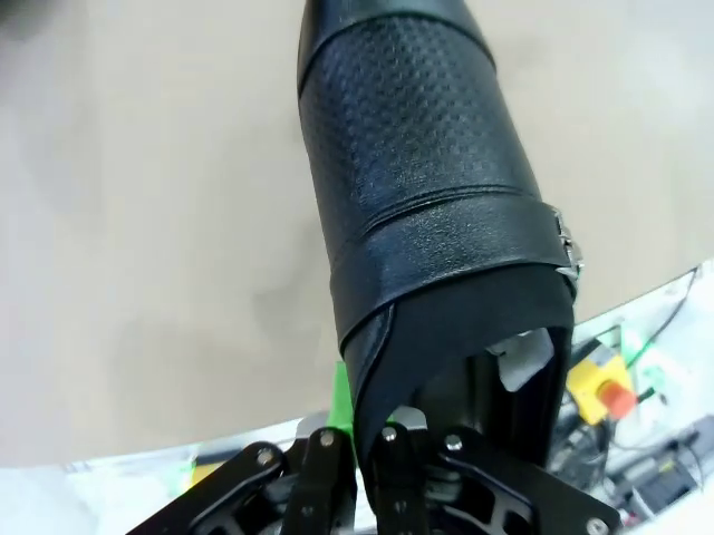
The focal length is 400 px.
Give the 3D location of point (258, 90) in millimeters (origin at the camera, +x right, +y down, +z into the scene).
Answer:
(-61, -111, 222)

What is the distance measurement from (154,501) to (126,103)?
47.4 cm

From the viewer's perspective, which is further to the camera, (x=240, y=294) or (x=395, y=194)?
(x=240, y=294)

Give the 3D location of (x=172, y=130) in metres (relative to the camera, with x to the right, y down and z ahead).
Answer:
(-0.117, -0.090, 0.223)

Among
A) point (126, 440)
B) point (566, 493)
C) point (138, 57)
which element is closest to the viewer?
point (566, 493)

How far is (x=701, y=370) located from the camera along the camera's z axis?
374 mm

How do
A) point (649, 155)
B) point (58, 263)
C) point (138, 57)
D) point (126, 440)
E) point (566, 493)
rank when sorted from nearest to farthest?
point (566, 493) → point (138, 57) → point (58, 263) → point (649, 155) → point (126, 440)

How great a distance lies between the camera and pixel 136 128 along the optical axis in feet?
0.719

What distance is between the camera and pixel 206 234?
0.806 feet

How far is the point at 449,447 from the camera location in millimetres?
95

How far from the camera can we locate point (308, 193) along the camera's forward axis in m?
0.245

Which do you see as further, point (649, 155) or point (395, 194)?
point (649, 155)

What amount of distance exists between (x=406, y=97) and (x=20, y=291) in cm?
31.7

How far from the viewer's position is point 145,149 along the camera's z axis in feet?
0.735

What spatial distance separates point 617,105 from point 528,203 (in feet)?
0.789

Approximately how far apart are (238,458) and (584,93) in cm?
30.3

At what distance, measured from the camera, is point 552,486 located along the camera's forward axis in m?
0.077

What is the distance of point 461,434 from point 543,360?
1.39 inches

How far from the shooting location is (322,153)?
0.392ft

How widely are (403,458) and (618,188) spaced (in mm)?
283

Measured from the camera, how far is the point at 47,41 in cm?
18.7

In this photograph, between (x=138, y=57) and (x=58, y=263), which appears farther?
(x=58, y=263)

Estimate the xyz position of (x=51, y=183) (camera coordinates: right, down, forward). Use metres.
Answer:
(-0.216, -0.064, 0.220)
